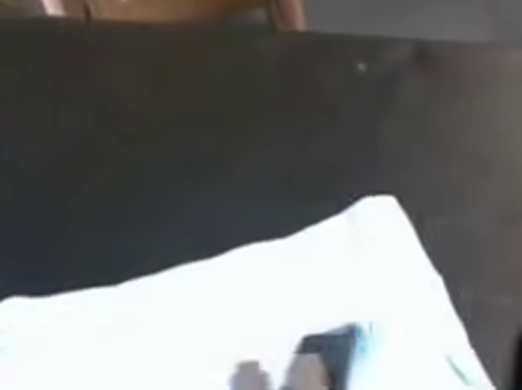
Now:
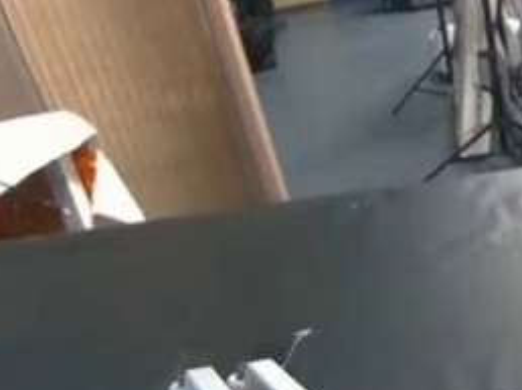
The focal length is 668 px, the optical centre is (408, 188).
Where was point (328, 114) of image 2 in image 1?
out of view
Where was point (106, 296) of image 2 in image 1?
out of view
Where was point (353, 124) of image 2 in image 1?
out of view
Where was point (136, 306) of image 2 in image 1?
out of view
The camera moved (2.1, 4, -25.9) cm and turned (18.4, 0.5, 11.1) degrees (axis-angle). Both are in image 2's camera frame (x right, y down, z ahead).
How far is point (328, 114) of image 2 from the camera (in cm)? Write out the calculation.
Same point in image 1: out of view, so can't triangulate
Depth by eye ~ 384.0 cm
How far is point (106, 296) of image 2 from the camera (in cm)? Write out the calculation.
Same point in image 1: out of view, so can't triangulate
Depth by eye ~ 54.6 cm
